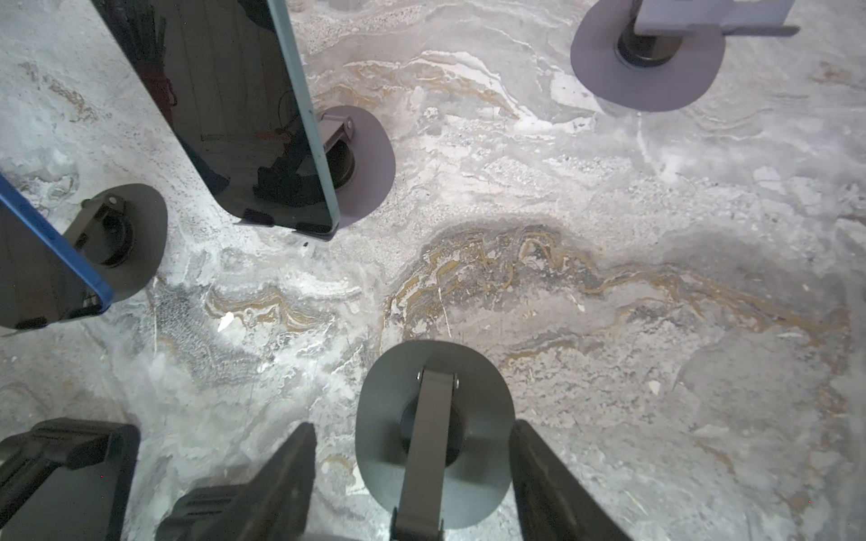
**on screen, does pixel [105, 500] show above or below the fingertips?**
below

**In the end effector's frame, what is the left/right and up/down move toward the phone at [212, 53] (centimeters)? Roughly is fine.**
7 to the left, then 10 up

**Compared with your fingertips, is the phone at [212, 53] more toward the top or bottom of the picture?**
top

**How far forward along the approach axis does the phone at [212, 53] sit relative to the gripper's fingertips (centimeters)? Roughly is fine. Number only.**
6

